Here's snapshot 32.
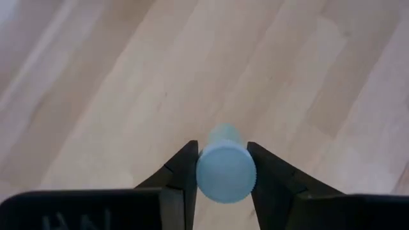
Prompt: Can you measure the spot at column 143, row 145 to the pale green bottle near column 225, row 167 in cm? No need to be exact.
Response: 18

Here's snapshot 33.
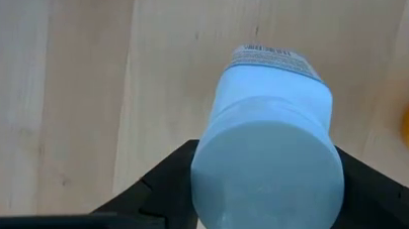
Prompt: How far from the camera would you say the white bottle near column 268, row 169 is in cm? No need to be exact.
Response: 8

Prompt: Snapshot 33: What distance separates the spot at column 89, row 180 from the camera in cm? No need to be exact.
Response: 21

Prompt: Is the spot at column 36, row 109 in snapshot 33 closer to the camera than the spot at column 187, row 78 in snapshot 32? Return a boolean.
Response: True

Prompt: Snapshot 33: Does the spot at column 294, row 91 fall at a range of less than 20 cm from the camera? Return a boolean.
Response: True

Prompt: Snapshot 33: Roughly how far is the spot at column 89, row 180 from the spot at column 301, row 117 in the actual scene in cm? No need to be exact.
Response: 17

